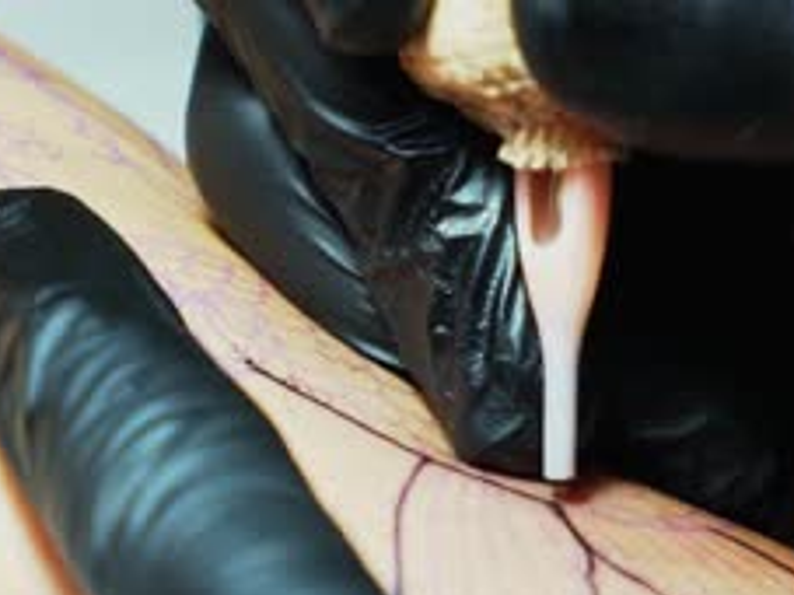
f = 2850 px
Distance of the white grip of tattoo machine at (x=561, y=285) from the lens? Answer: The depth is 14.4 inches.
